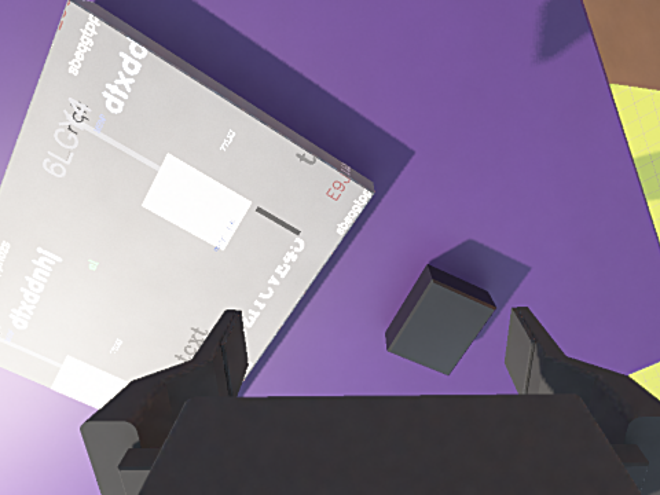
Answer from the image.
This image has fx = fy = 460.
- The box seen at column 143, row 217 or the spot at column 54, row 360, farther from camera? Answer in a sentence.
- That would be the spot at column 54, row 360.
- I'd like the distance from the camera to the block seen at column 439, row 321. Tell me briefly.
- About 24.9 cm from the camera.
- Where along the depth axis is the spot at column 171, row 32, counting from the camera? Tell me briefly.
- Roughly 21.8 cm from the viewpoint.
- Which is closer to the camera if you compare the spot at column 11, row 332 and the spot at column 226, row 19? Answer in a sentence.
- The spot at column 226, row 19 is nearer the lens.
- The spot at column 131, row 242 is how far from the camera? Tell me briefly.
- Roughly 24.0 cm from the viewpoint.
- How far away does the spot at column 453, row 69 sit from the point where this was shot? Tell me briefly.
- Approximately 21.7 cm.
- From the camera, how far is the spot at column 24, row 198? Tell me briefly.
- Close to 23.3 cm.
